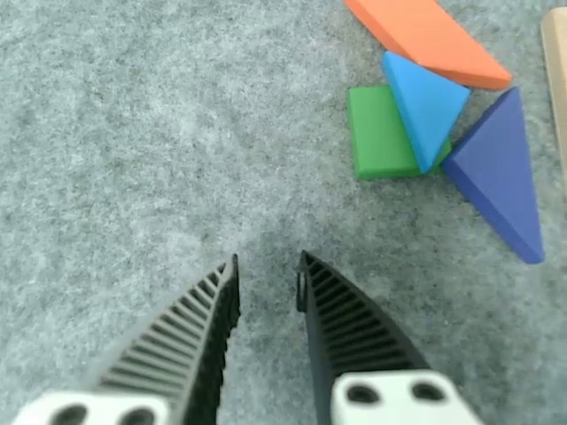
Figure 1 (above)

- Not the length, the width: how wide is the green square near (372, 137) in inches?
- 0.7 inches.
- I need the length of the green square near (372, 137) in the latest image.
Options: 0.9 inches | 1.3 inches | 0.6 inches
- 1.3 inches
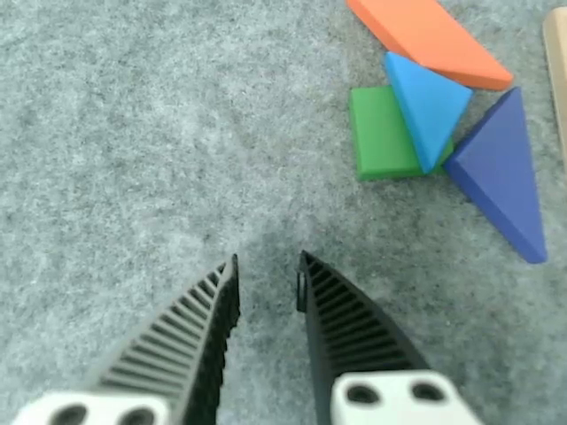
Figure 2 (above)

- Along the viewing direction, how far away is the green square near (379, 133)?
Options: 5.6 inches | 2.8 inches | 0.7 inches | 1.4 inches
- 5.6 inches
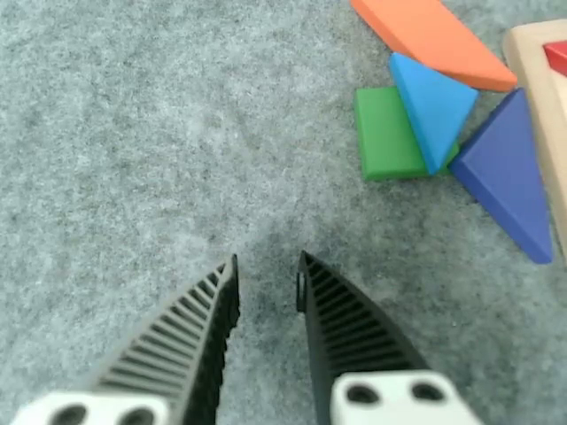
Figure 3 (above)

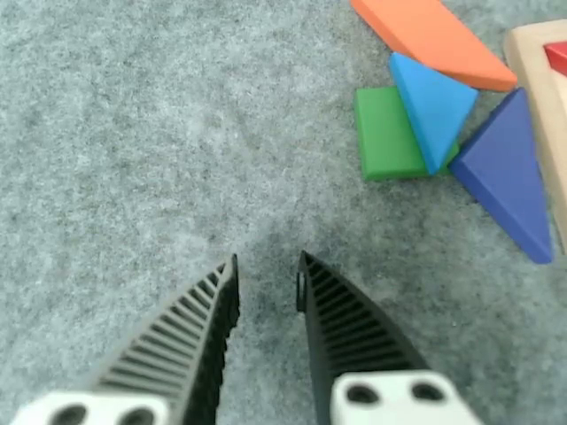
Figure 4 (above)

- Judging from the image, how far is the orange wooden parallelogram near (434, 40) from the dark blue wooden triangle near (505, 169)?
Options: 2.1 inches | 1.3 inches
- 2.1 inches
